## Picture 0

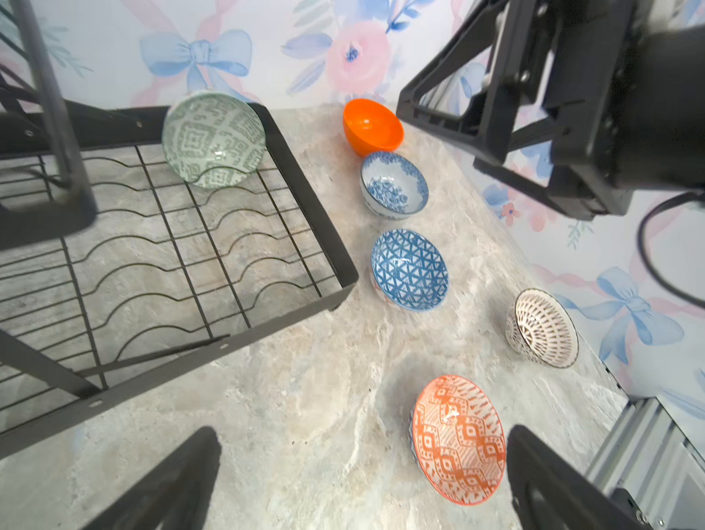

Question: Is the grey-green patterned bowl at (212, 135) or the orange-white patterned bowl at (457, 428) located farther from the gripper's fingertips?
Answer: the grey-green patterned bowl

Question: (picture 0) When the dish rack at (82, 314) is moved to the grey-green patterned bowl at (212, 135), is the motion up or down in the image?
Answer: up

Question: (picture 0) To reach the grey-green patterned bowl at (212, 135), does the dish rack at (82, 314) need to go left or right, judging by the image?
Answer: right

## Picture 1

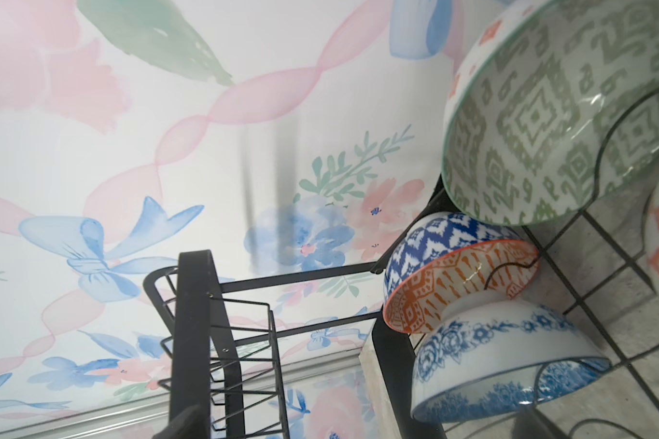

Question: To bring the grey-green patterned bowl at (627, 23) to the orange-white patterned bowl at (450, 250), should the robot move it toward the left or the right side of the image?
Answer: left

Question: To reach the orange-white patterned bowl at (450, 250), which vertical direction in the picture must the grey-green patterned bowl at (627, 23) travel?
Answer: down

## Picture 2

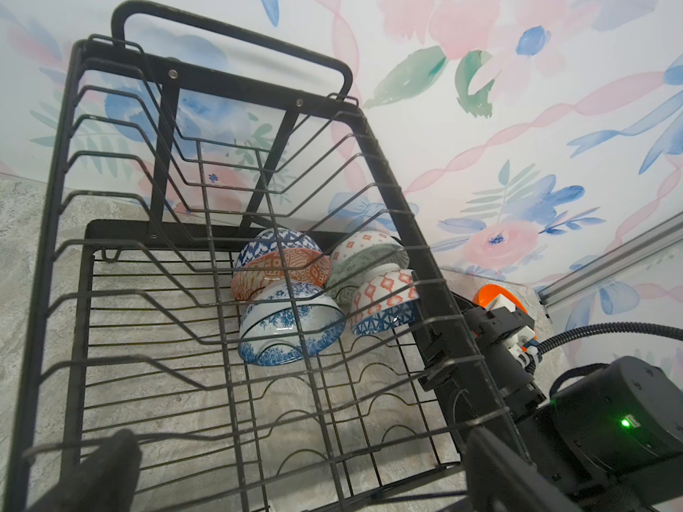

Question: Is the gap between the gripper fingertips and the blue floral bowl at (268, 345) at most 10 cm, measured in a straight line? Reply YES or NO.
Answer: NO

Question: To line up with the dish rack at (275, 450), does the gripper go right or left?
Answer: left

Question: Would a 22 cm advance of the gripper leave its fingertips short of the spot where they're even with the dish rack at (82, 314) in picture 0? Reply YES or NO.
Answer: NO

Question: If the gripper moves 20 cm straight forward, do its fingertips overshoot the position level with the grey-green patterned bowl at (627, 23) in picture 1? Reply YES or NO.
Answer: YES

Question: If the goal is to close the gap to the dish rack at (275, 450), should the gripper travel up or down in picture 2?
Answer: down

